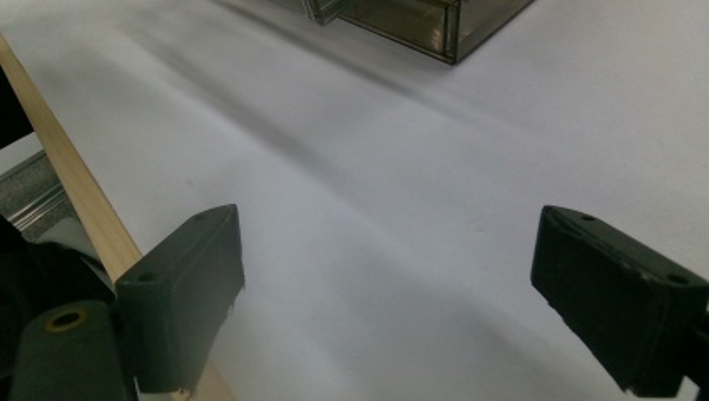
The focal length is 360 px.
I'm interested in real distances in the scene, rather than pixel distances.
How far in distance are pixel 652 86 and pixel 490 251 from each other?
12.3 centimetres

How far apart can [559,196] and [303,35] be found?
7.47 inches

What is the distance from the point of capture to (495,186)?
15.8cm

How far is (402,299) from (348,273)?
2.4 cm

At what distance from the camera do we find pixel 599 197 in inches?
5.79

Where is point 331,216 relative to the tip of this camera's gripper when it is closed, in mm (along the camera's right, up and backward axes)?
(-19, -1, -51)

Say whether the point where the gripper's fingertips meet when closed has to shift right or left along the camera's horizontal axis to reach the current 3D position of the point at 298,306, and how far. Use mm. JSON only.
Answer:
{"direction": "left", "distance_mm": 31}

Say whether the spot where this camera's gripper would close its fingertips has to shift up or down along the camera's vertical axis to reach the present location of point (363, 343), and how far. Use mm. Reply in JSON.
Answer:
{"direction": "down", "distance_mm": 45}

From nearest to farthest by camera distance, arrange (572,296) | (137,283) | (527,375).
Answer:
1. (137,283)
2. (572,296)
3. (527,375)

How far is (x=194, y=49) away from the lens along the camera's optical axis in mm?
261

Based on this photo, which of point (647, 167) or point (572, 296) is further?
point (647, 167)

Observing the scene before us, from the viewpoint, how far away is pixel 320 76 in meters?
0.220

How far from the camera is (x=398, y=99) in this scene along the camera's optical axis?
0.649 feet

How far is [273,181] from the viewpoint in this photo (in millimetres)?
180

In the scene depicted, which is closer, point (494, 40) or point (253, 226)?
point (253, 226)

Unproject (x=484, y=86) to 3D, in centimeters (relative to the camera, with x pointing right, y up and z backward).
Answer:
(6.9, 6.1, -19.3)

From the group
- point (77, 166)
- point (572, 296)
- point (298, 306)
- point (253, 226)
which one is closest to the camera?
point (572, 296)

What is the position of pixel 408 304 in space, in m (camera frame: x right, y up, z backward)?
(0.021, -0.039, -0.136)

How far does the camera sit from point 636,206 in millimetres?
143

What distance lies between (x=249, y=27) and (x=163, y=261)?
0.244 meters

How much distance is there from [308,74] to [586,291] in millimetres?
191

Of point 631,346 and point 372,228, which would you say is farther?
point 372,228

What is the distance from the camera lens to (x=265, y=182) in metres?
0.180

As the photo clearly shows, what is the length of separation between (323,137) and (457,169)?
0.070 meters

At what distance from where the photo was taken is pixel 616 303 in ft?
0.233

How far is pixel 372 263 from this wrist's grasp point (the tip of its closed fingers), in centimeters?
4.0

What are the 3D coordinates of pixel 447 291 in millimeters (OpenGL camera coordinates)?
(35, -34, -136)
